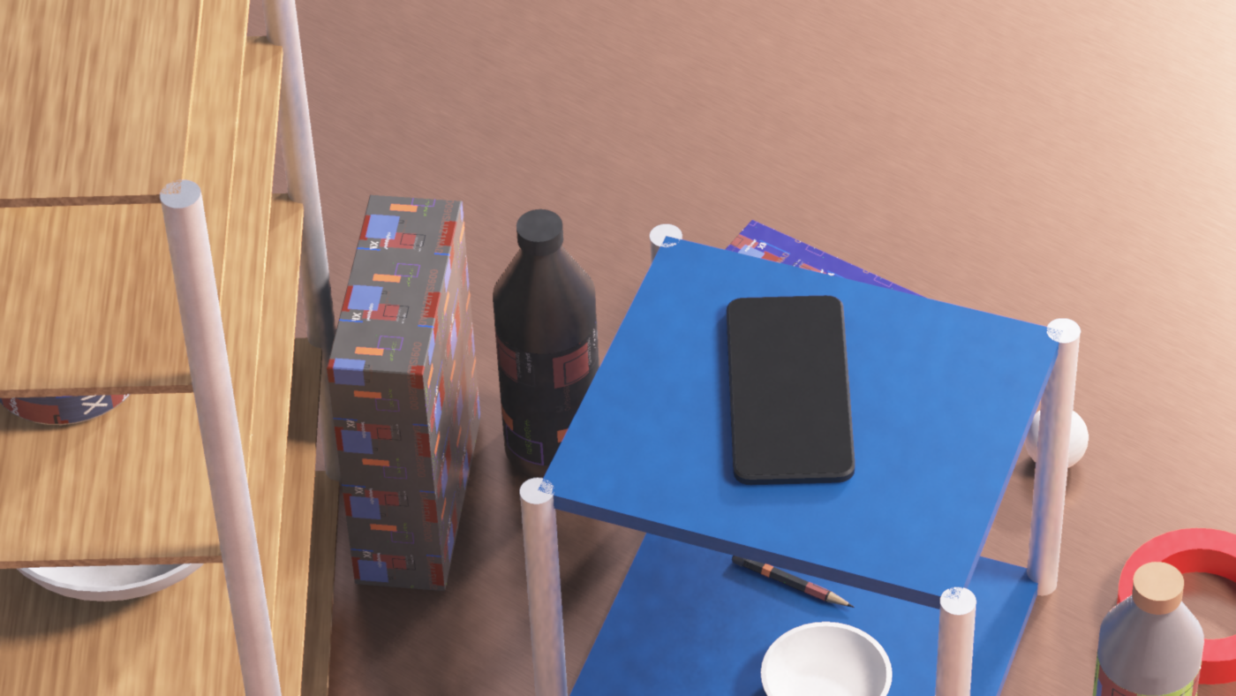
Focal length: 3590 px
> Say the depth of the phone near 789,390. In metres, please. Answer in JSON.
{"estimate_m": 2.15}
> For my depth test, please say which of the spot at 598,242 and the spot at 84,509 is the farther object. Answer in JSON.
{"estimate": "spot at 598,242"}
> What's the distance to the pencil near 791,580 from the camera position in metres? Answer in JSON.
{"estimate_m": 2.35}
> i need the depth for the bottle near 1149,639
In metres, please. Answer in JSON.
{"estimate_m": 2.15}
